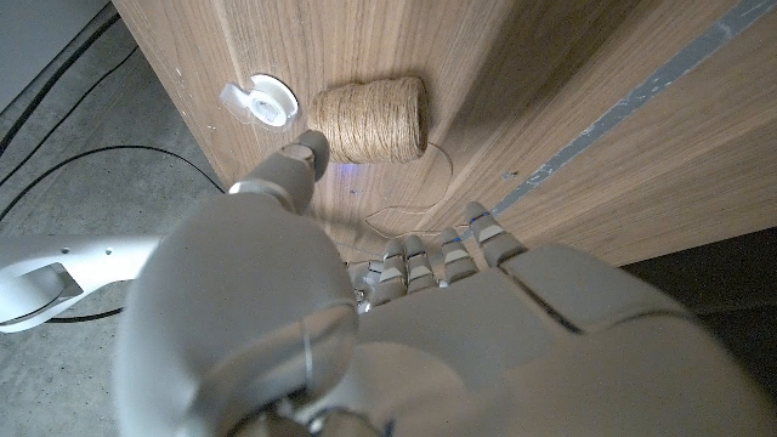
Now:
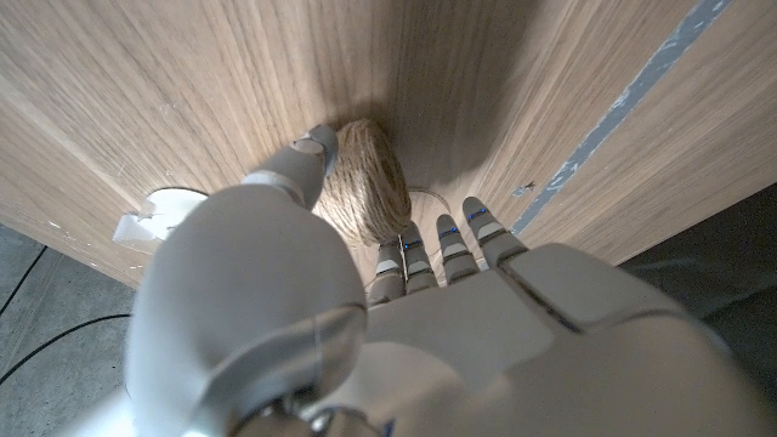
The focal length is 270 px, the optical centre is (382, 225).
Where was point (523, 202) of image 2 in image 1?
[507, 186]
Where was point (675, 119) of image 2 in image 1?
[624, 160]
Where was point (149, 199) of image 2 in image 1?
[252, 78]
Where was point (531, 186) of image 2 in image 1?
[515, 174]
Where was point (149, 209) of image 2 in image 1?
[249, 85]
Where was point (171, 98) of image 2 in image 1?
[302, 17]
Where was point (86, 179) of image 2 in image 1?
[220, 48]
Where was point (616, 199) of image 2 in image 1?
[577, 212]
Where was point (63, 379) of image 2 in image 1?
[99, 205]
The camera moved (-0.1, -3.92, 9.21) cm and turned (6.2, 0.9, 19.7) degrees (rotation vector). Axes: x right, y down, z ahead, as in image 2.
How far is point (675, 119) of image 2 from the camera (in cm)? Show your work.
Match in image 1: (624, 160)
Lens distortion: small, but non-square pixels can throw off triangulation
Depth ≈ 20.0 cm
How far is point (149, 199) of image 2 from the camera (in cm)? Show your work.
Match in image 1: (252, 78)
Lens distortion: small, but non-square pixels can throw off triangulation
Depth ≈ 20.9 cm
